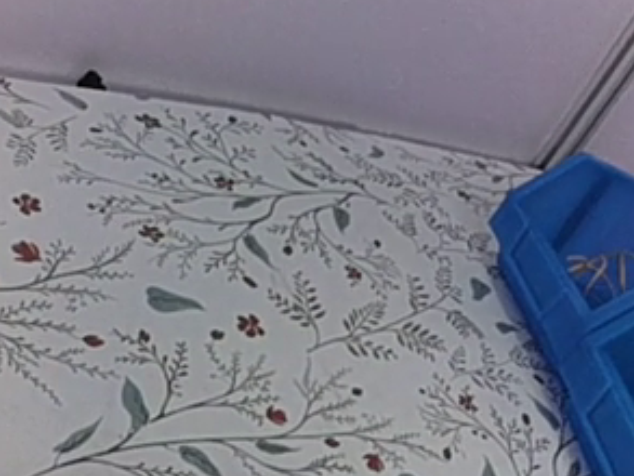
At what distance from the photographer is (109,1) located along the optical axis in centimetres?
51.2

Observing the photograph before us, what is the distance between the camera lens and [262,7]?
1.882 ft

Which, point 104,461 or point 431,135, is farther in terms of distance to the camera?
point 431,135

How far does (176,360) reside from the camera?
1.166ft

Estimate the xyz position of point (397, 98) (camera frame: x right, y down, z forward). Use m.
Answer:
(0.078, -0.136, 0.708)

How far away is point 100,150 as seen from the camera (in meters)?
0.462

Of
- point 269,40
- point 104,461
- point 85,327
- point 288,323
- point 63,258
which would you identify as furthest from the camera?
point 269,40

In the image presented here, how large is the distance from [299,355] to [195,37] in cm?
29.2

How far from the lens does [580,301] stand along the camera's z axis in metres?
0.476

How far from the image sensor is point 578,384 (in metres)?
0.448

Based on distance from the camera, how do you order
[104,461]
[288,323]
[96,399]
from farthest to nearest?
[288,323] → [96,399] → [104,461]

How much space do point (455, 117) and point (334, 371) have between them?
43.5cm

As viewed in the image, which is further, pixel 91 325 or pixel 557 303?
pixel 557 303

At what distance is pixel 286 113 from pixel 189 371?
35.9 centimetres

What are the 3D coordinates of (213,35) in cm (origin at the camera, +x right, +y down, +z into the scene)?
(-8.3, -16.2, 57.4)

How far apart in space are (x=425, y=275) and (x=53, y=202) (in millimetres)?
263

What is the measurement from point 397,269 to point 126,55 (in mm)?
265

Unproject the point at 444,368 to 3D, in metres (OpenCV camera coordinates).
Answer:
(0.080, 0.081, 0.449)

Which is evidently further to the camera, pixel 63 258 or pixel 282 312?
pixel 282 312

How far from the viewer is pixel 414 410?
0.408m

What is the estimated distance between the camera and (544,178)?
55.0cm

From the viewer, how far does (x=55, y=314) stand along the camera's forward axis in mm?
340

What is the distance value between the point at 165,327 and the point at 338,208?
0.208 m
